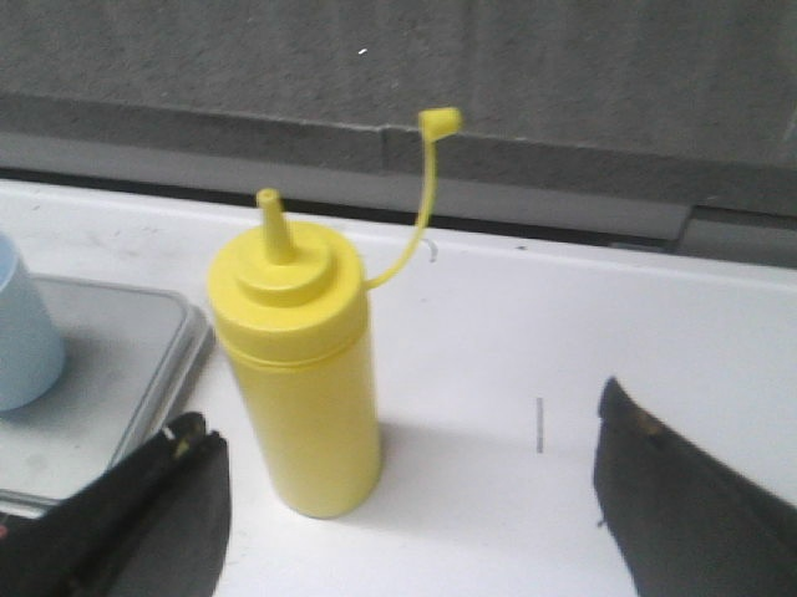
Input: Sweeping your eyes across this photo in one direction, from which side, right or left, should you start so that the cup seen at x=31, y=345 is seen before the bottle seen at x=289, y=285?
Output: left
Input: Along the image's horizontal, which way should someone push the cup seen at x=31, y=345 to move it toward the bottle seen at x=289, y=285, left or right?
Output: right
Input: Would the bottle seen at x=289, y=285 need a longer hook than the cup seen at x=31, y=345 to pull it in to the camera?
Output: no
